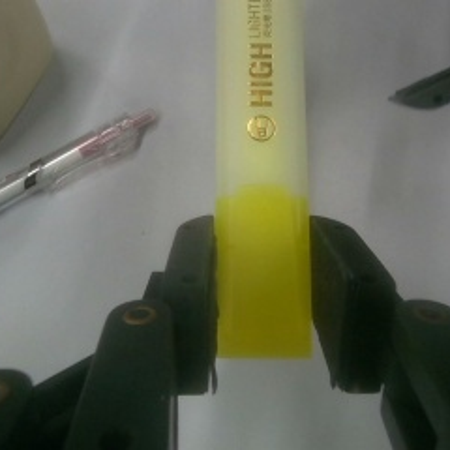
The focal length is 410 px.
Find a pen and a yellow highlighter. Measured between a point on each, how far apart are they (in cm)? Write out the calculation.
Pen: at (107, 143), depth ≈ 19.0 cm
Yellow highlighter: at (263, 203), depth ≈ 8.7 cm
Gap in the image plane ≈ 7.1 cm
Depth gap = 19.0 − 8.7 = 10.3 cm
Total distance = √(gap in the image plane² + depth gap²) = √(7.1² + 10.3²) = 12.5 cm
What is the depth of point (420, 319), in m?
0.07
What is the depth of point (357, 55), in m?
0.21
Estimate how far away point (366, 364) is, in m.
0.07
